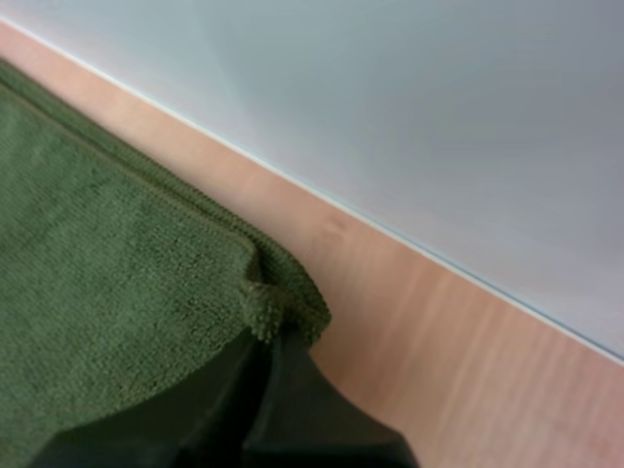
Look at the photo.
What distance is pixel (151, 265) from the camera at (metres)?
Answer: 0.164 metres.
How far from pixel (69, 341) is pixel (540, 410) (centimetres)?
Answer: 18.9 centimetres.
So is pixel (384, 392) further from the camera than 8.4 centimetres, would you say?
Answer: Yep.
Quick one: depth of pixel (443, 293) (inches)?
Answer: 6.0 inches.
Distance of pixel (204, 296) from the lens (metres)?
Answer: 0.157 metres.
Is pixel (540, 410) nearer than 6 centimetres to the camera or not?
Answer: Nope.
